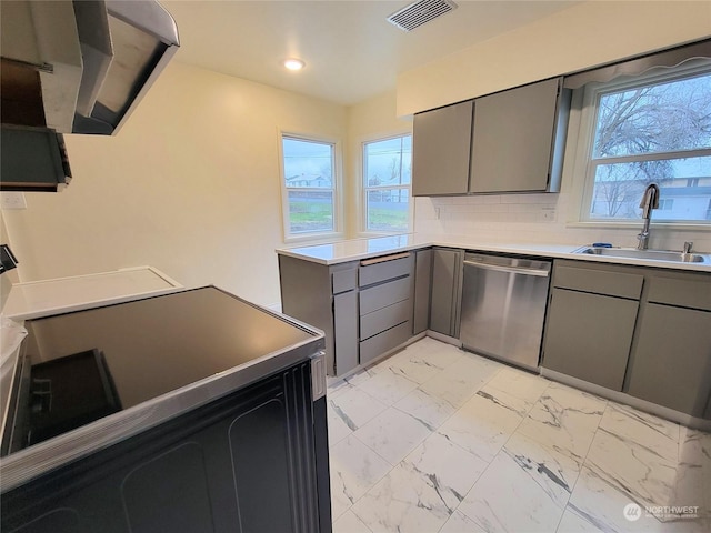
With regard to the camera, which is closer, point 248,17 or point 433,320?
point 248,17

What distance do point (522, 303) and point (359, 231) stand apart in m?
2.51

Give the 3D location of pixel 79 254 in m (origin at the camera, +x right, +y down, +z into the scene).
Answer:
(-2.23, -0.09, 2.43)

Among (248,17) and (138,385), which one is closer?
(138,385)

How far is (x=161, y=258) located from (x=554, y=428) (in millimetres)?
3360

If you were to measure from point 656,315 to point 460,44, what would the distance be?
245 centimetres

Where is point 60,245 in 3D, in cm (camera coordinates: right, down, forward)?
(-230, -16, 234)

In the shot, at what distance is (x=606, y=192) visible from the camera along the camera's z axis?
2.36 metres

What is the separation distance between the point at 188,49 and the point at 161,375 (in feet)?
9.65

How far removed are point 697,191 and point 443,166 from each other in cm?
173

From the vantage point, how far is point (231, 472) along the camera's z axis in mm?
707

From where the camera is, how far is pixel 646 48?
1845mm

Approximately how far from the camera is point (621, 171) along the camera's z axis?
7.48ft

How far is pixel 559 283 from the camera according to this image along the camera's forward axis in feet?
6.86

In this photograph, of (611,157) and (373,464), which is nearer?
(373,464)

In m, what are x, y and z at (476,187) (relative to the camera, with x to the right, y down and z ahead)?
(1.07, -0.71, 2.67)

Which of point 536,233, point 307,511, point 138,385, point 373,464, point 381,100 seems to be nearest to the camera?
point 138,385

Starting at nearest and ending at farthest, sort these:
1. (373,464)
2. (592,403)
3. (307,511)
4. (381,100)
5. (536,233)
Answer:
(307,511), (373,464), (592,403), (536,233), (381,100)

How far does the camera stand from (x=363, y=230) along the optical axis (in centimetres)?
427

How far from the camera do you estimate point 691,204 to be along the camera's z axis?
2021 mm

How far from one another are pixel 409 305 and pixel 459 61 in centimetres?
219

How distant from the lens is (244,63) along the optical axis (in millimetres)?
2801

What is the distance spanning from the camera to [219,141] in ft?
10.0
